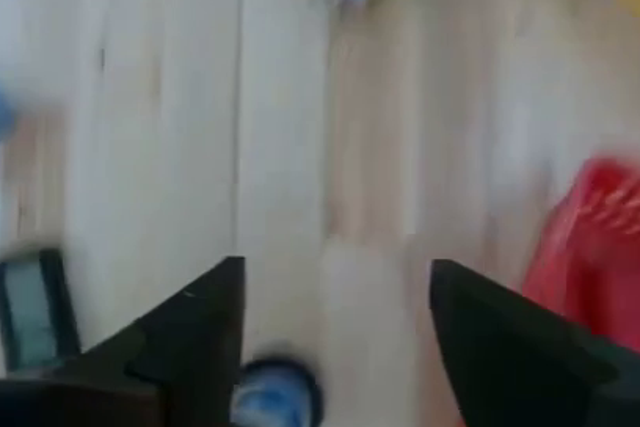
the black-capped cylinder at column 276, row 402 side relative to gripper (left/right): Left
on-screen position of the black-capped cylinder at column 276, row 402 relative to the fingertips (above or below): Below
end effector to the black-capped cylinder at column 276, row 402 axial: 73 mm
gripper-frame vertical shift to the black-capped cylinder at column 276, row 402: 101 mm down
